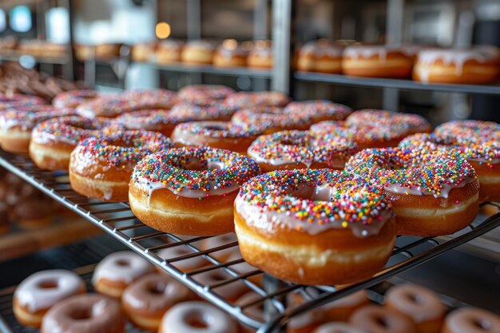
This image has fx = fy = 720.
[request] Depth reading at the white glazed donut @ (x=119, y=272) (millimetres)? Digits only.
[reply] 827
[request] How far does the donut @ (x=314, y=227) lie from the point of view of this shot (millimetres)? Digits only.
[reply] 483
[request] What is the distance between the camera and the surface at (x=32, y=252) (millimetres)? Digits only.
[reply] 921
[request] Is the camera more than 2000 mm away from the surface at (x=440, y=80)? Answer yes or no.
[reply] No
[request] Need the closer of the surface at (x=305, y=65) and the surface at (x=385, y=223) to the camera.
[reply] surface at (x=385, y=223)
